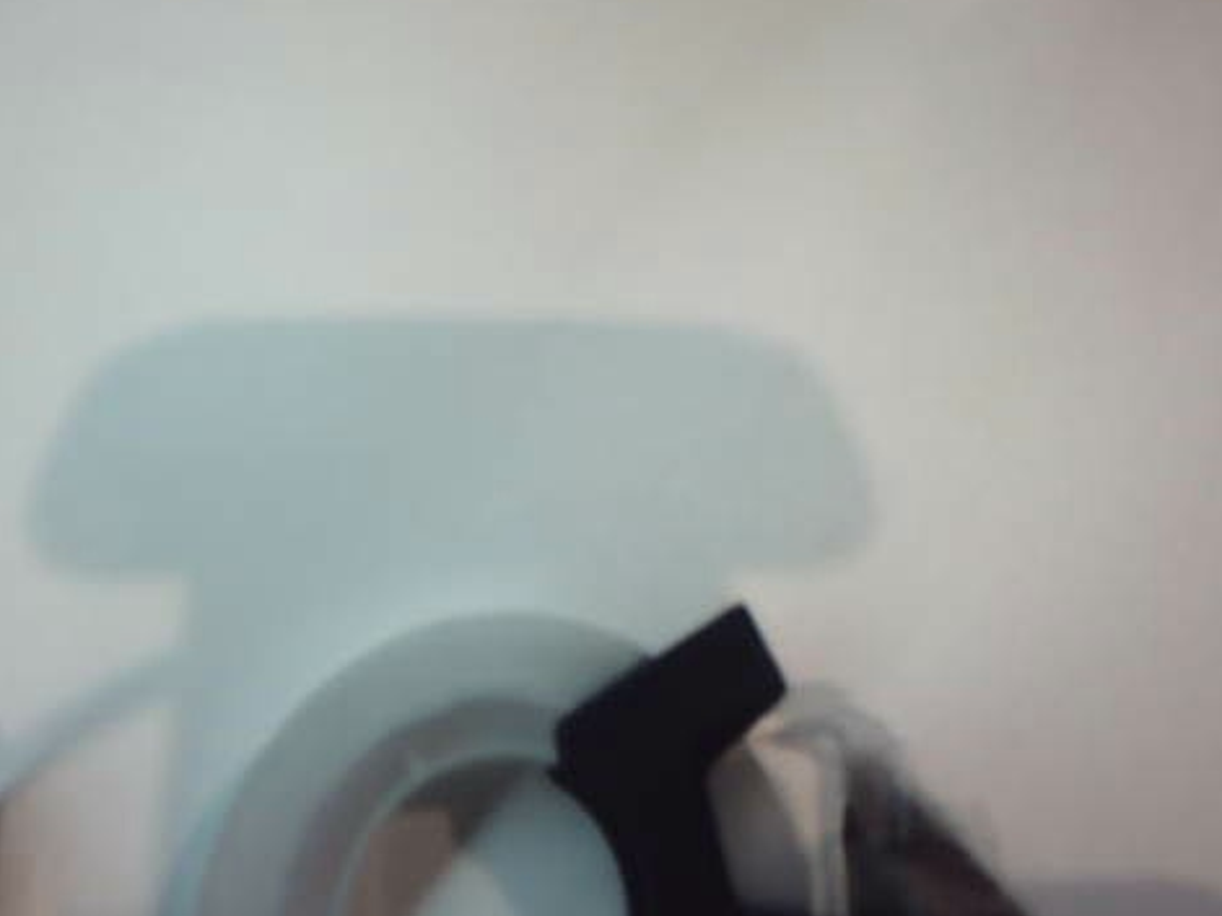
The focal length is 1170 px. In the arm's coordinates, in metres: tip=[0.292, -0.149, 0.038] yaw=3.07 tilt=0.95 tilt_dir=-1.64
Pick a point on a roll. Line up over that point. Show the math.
Roll: pixel (444, 805)
Spot straight below the gripper: (405, 815)
Error right in the image ≈ 0.003 m
Error up in the image ≈ 0.001 m
Image right, in the arm's axes = (cos(yaw), sin(yaw)) = (cos(3.07), sin(3.07)) = (-0.997, 0.072)
Image up, in the arm's axes = (-sin(yaw), cos(yaw)) = (-0.072, -0.997)
Move = error right × image right + error up × image up = 0.003 × (-0.997, 0.072) + 0.001 × (-0.072, -0.997) = (-0.003, -0.001) m
Target = tip + move = (0.292, -0.149) + (-0.003, -0.001) = (0.289, -0.150) m
Distance to move = √((-0.003)² + (-0.001)²) = 0.003 m
Lined up to begin with (within 0.02 m)? 0.003 < 0.02, so yes
